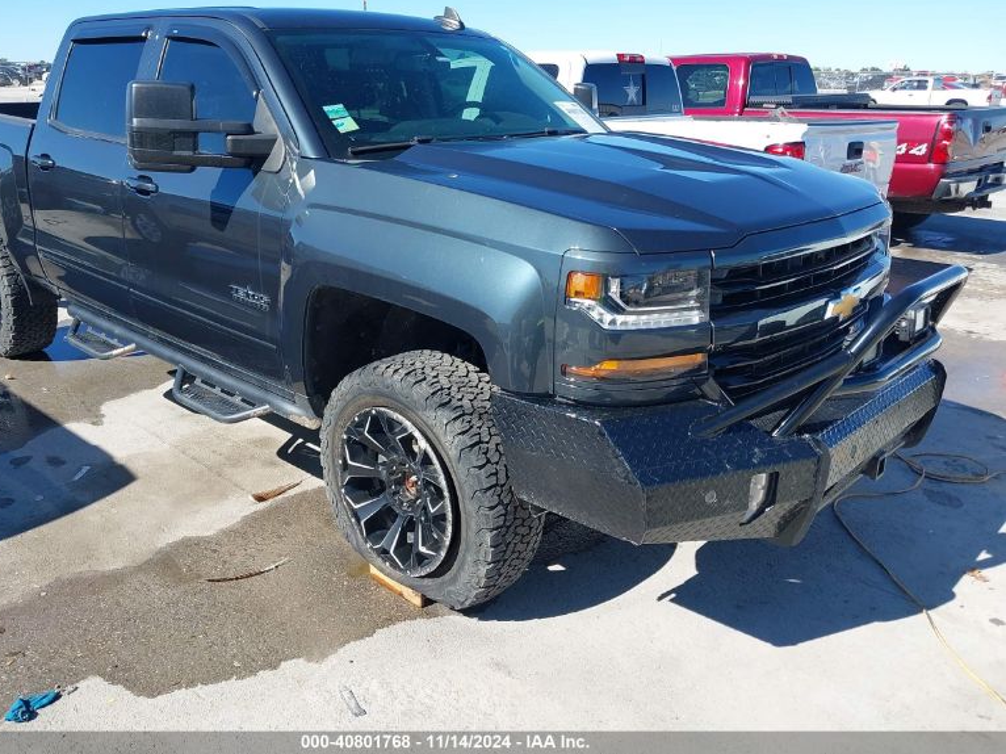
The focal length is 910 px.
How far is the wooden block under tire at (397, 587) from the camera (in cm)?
325.0
